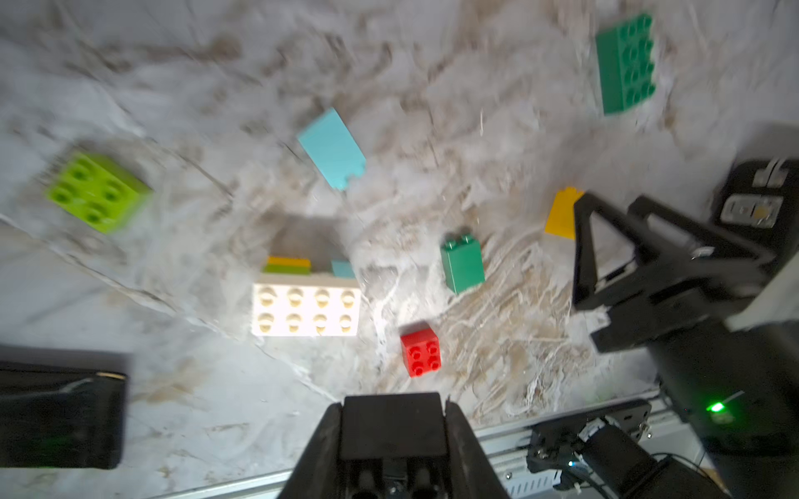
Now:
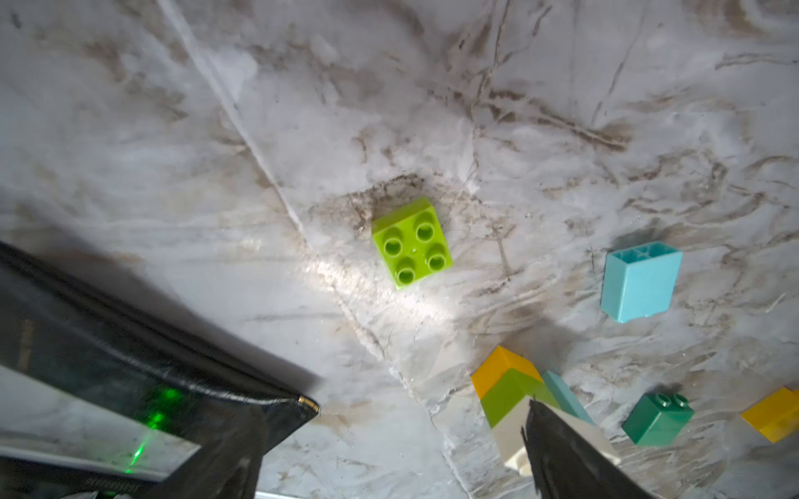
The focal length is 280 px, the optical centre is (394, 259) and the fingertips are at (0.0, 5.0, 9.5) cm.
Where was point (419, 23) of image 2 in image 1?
out of view
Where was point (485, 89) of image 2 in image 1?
[88, 52]
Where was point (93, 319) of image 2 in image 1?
out of view
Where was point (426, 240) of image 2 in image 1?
[87, 181]
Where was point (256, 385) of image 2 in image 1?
[46, 377]
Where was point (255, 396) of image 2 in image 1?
[48, 387]
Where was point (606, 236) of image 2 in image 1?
[286, 126]
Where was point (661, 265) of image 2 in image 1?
[325, 127]
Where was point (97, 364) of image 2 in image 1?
out of view
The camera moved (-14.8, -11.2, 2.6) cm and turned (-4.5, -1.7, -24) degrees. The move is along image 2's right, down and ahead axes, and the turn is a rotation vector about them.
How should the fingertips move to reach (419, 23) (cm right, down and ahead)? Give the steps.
Match in image 1: out of view, so can't triangulate
Depth by eye ≈ 11.5 cm
Right of the camera ≈ 1.0 cm
Down from the camera ≈ -9.1 cm
Offset = (right, down, depth) − fingertips = (1.0, -9.1, 11.5) − (0.0, 5.0, 9.5) = (1.0, -14.1, 2.0) cm
Is that point where the fingertips would close? no
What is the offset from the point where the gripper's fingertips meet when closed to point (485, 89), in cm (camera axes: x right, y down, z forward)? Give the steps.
Match in image 1: (88, 52)
Lens distortion: small
Without the rotation = (88, 52) rotated by (4.5, 1.7, 24) degrees = (201, -91)
Disparity in x = 201 − 485 = -284 px
Pixels from centre = 201 − 394 = -193 px
Depth = (focal length × move right − pixels from centre × move ahead) ÷ disparity = (280 × (-14.8) − (-193) × 2.6) ÷ (-284) = (-4144 − (-501.8)) ÷ (-284) = -3642.2 ÷ (-284) = 12.8 cm
Right of the camera ≈ 4.2 cm
Down from the camera ≈ -7.3 cm
Offset = (right, down, depth) − fingertips = (4.2, -7.3, 12.8) − (0.0, 5.0, 9.5) = (4.2, -12.3, 3.3) cm
Is that point where the fingertips would close? no
